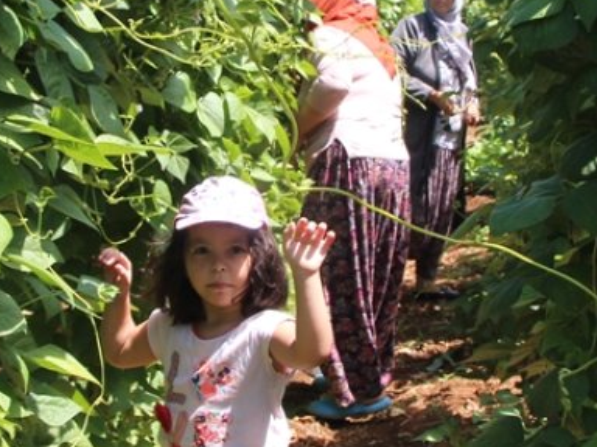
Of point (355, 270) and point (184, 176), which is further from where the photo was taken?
point (355, 270)

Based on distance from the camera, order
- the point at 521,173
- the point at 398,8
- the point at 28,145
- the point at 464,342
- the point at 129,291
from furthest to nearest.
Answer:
the point at 398,8, the point at 464,342, the point at 521,173, the point at 129,291, the point at 28,145

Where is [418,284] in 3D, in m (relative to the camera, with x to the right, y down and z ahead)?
(0.73, 0.37, 8.37)

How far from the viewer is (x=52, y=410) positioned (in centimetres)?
255

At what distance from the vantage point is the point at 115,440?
376 centimetres

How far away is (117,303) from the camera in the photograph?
312cm

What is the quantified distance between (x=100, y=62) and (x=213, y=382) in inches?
29.7

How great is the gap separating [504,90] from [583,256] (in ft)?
2.56

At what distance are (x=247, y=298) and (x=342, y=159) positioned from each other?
8.16 ft

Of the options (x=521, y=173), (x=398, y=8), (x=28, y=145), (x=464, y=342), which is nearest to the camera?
(x=28, y=145)

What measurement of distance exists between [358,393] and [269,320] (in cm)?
285

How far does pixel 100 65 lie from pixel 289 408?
10.2ft

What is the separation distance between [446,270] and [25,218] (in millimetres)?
6693

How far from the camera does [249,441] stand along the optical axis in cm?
293

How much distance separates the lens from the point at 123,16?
3241mm

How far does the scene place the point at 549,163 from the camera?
3.59 m

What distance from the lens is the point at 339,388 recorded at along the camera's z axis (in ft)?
18.2

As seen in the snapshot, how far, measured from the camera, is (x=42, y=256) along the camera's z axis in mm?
2440

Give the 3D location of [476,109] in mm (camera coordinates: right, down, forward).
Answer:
(1094, -707, 8389)

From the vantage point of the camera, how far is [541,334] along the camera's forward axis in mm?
3085

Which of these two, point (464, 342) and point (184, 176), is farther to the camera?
point (464, 342)

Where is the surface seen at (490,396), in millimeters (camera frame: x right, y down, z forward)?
(560, 505, 4028)
